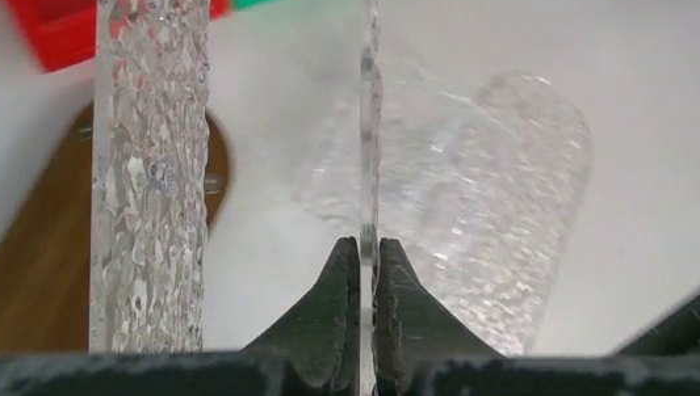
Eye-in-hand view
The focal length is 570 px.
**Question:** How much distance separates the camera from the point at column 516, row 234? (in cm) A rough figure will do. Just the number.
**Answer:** 45

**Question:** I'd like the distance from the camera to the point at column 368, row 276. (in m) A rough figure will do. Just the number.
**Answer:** 0.11

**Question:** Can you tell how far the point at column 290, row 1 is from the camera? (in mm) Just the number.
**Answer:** 415

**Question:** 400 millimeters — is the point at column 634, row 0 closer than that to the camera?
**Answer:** no

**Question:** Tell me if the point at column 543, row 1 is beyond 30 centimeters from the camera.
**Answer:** yes

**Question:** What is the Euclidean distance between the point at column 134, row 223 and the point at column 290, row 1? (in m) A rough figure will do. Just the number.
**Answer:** 0.32

